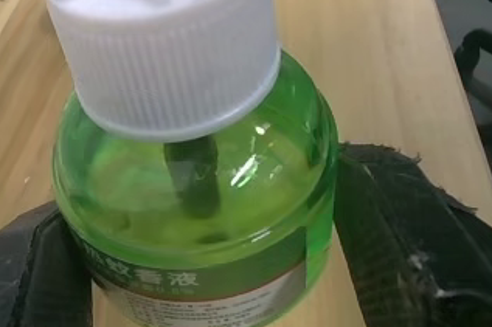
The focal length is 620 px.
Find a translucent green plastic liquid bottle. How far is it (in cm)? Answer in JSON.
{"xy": [242, 240], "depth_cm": 7.9}
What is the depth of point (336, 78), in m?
0.29
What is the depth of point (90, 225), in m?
0.08
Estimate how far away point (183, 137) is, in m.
0.07
